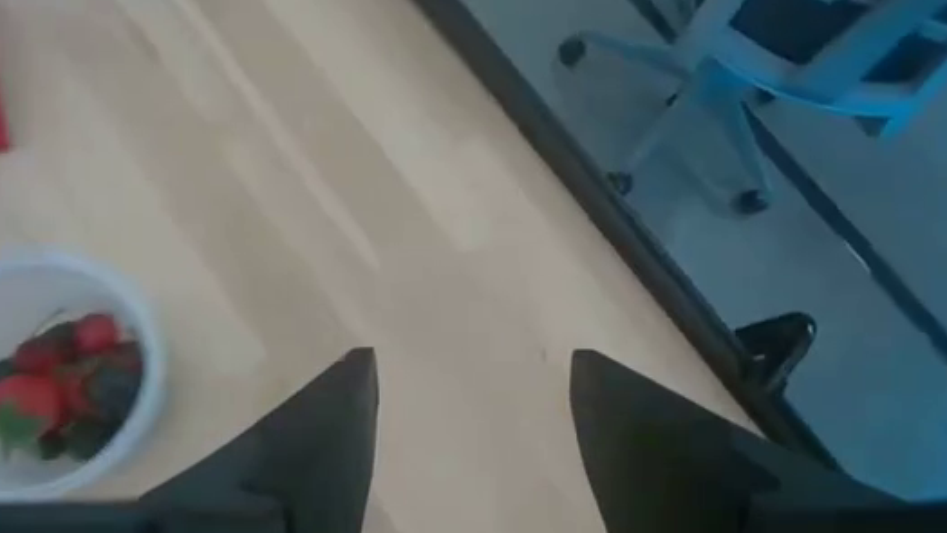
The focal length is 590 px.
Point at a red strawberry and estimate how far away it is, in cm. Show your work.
Position in the image: (96, 329)
Endpoints: (74, 340), (115, 326)
Size in the image = sqrt((115 - 74)^2 + (340 - 326)^2) = 43 px
Physical size ≈ 2.3 cm
Distance = focal length * physical size / size in the image = 590 * 2.3 / 43 = 31.6 cm
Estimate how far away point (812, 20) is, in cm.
97.9
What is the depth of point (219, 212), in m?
0.372
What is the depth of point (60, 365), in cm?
30.2
